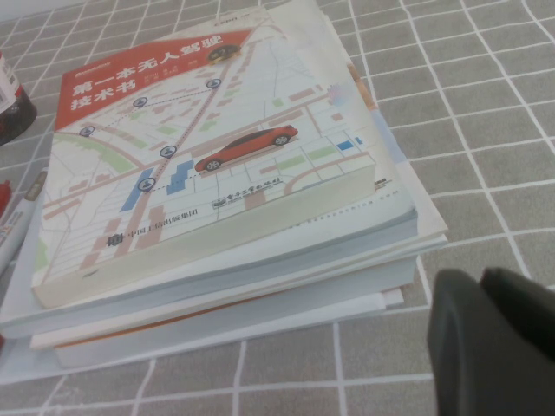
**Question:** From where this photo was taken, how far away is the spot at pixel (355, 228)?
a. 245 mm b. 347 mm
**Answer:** a.

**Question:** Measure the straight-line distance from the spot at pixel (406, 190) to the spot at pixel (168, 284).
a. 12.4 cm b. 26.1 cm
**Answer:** a.

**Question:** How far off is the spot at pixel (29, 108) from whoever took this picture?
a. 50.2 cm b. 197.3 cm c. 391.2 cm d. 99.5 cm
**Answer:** a.

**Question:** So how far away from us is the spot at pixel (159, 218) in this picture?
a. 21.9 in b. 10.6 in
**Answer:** b.

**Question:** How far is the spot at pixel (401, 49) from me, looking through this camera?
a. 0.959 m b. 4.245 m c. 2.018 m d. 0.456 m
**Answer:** d.

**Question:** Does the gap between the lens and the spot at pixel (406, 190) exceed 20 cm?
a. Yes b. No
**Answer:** a.

